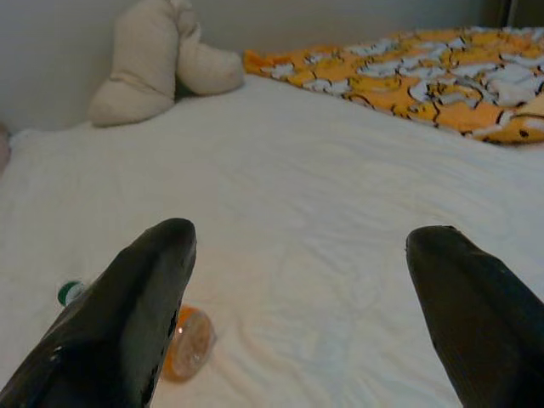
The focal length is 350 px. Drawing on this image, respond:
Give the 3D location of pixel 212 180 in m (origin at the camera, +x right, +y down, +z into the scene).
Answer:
(-0.112, -0.042, 0.616)

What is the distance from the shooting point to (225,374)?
0.306 metres

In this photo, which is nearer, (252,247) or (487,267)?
(487,267)

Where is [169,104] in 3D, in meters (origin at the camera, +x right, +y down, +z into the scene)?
(-0.307, -0.291, 1.007)

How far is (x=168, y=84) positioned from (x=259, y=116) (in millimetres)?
340

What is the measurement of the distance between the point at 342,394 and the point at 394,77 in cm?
84.9

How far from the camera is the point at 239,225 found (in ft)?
1.609

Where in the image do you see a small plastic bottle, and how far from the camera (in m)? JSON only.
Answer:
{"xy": [183, 342], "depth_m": 0.306}

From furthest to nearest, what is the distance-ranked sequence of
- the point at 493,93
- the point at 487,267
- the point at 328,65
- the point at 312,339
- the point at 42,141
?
the point at 328,65
the point at 42,141
the point at 493,93
the point at 312,339
the point at 487,267

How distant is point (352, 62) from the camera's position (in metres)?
1.120

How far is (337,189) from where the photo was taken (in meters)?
0.533

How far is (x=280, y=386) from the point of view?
0.292 meters

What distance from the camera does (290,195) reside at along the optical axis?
537 mm

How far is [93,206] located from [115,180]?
0.302 feet

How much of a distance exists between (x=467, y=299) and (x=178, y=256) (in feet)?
0.221

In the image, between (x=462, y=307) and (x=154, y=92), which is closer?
(x=462, y=307)

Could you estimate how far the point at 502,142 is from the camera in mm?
569

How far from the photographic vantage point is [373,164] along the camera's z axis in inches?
22.78
